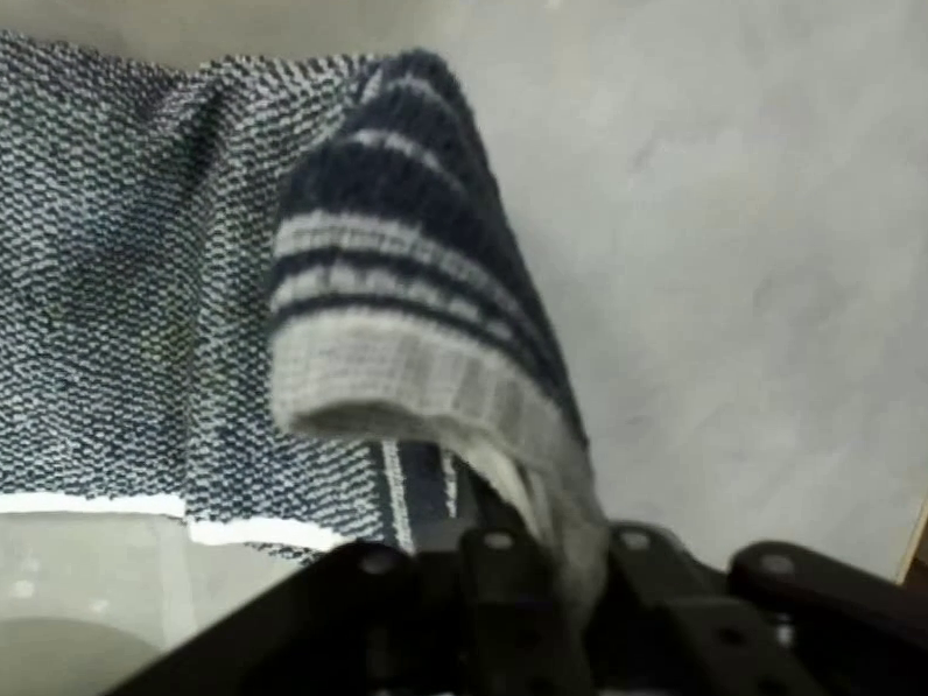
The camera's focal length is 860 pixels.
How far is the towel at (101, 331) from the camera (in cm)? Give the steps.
True span ≈ 14.1 cm
Opposite edges: (87, 510), (123, 60)
Span in pixels = √((123 − 87)² + (510 − 60)²) = 451 px
Distance = focal length × true span / span in pixels = 860 × 14.1 / 451 = 26.9 cm
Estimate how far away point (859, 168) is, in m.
0.331
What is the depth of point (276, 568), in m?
0.339
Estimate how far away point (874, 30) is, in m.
0.308
